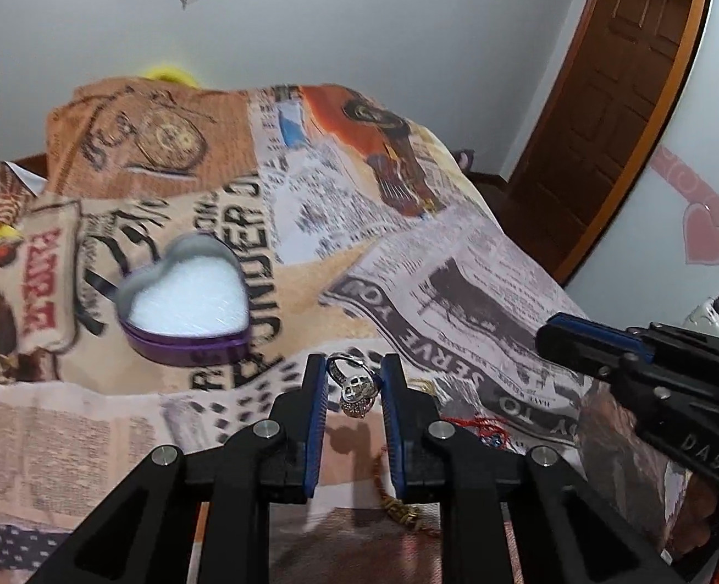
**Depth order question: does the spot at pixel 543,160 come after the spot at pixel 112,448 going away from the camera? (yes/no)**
yes

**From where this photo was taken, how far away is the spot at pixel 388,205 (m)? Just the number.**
0.400

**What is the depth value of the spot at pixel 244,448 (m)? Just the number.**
0.072

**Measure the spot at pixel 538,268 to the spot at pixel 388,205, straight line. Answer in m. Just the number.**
0.207

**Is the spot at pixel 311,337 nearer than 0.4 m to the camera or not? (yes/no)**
yes

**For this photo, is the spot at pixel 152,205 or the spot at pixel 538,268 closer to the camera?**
spot at pixel 152,205

